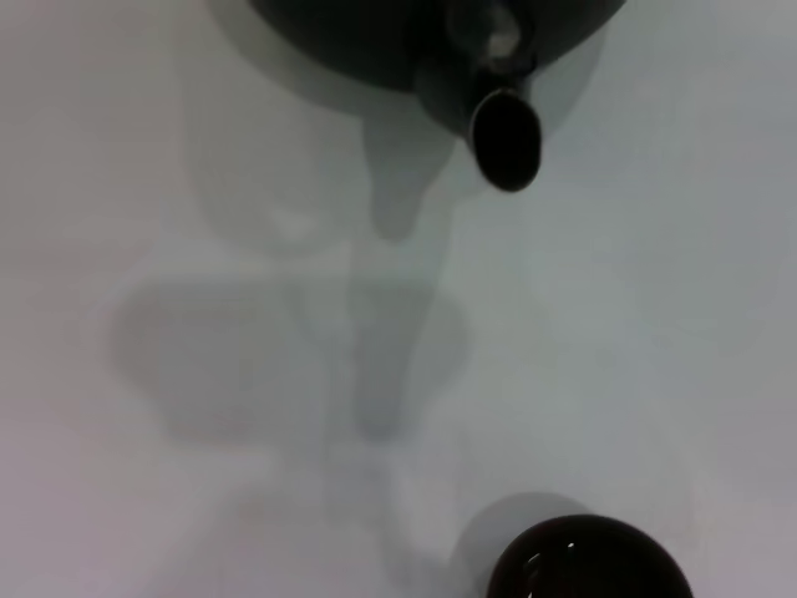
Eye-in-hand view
measured distance the spout at (506, 131) to the teacup at (585, 566) = 11 centimeters
less depth (the teacup vs the spout) = The spout
